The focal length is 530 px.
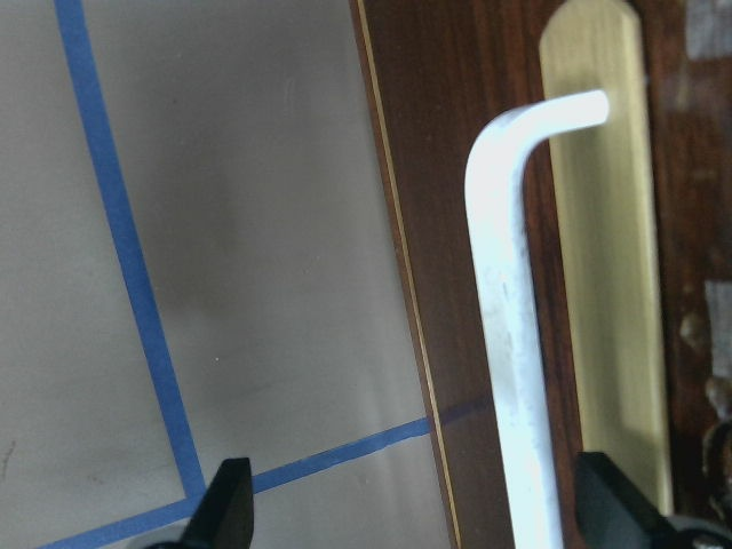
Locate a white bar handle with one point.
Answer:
[509,344]

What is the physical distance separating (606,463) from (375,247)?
0.527ft

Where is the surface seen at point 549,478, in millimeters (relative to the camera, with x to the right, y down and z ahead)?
(44, 50, 131)

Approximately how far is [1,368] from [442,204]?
19.7cm

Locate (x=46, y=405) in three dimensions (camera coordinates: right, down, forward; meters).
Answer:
(-0.140, 0.056, 0.230)

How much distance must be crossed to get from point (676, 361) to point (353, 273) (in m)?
0.169

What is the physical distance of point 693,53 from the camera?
0.323 ft

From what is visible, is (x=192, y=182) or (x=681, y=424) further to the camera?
(x=192, y=182)

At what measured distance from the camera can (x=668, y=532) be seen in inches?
4.29

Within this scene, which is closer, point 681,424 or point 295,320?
point 681,424

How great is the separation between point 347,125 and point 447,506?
218mm

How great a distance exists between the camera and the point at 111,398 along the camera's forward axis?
0.783 ft

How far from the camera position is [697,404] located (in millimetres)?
118

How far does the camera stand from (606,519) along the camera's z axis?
0.126m

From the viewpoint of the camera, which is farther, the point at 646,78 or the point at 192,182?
the point at 192,182

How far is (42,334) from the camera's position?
0.225 meters

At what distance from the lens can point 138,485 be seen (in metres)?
0.249

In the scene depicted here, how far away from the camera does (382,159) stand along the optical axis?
259 mm
